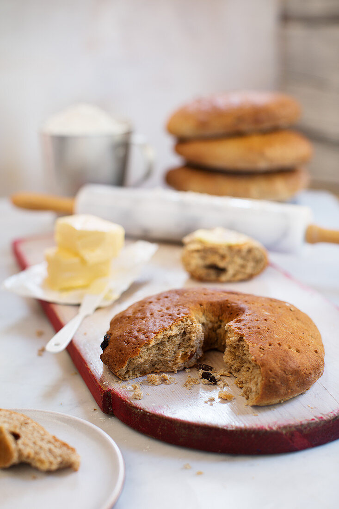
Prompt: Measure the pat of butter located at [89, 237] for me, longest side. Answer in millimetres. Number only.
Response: 69

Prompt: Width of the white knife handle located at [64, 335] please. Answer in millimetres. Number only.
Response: 13

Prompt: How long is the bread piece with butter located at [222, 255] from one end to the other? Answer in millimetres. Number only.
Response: 89

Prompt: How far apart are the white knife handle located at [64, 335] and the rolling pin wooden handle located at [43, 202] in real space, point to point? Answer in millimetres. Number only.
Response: 330

